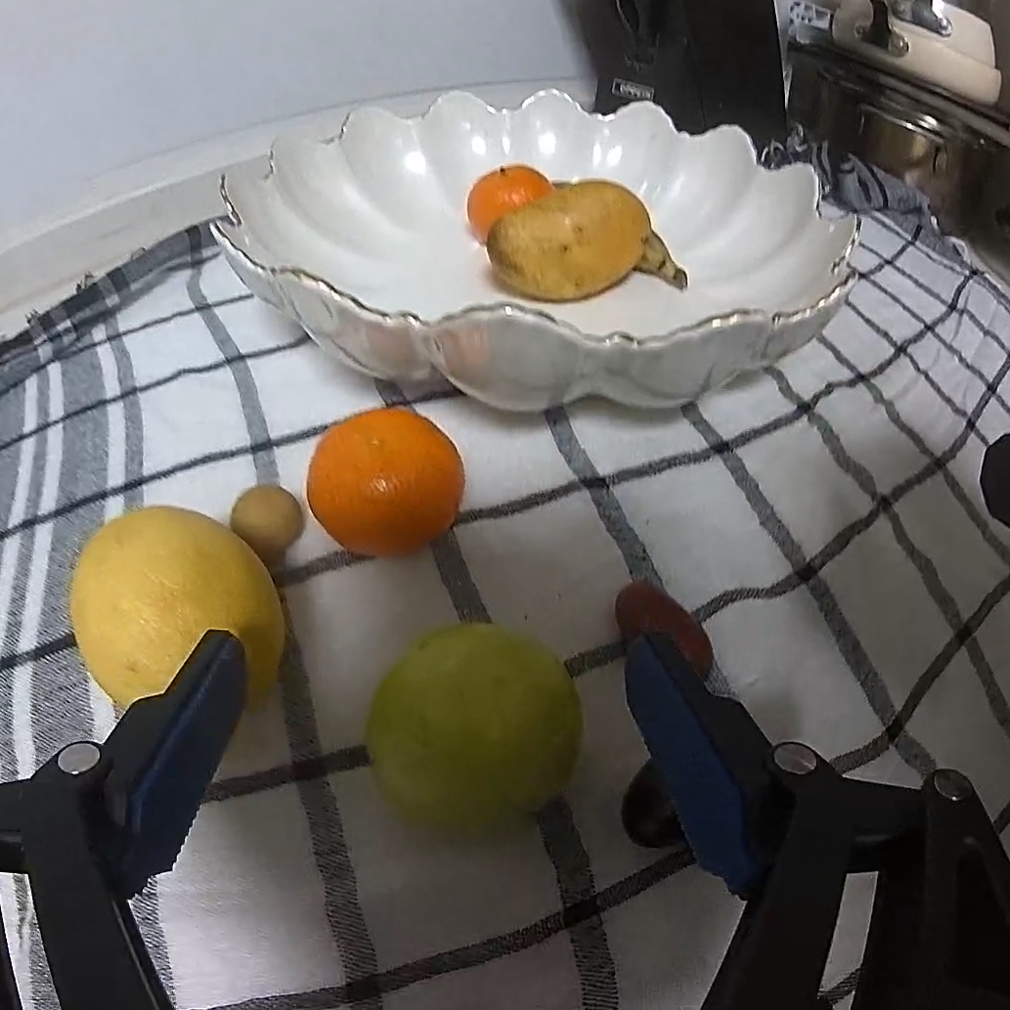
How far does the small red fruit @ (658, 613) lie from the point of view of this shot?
14.7 cm, roughly.

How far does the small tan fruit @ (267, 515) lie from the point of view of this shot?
17.7 cm, roughly.

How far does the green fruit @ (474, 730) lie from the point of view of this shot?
10.6 cm, roughly.

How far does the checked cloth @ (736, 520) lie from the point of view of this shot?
18.3 cm, roughly.

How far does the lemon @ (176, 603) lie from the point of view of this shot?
12.1 cm, roughly.

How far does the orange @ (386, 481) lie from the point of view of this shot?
16.5 cm, roughly.

